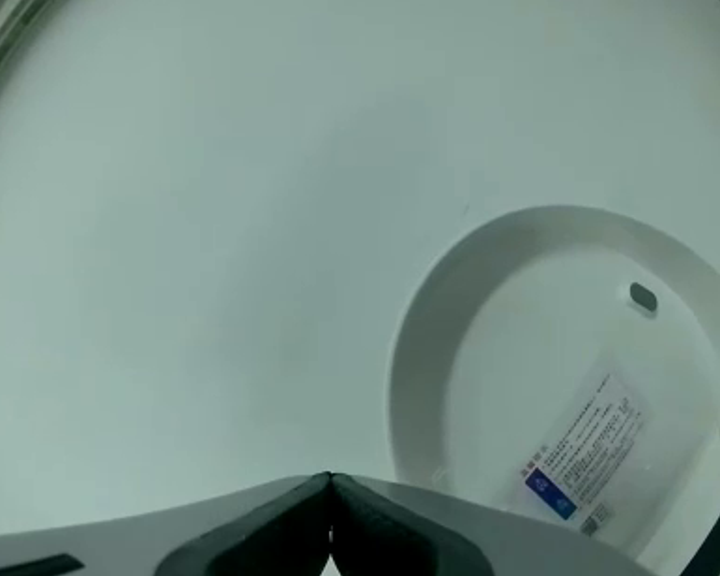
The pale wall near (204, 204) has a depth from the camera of 32.8 centimetres.
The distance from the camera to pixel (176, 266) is 31.8 centimetres.
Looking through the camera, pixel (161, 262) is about 31.9 centimetres away.
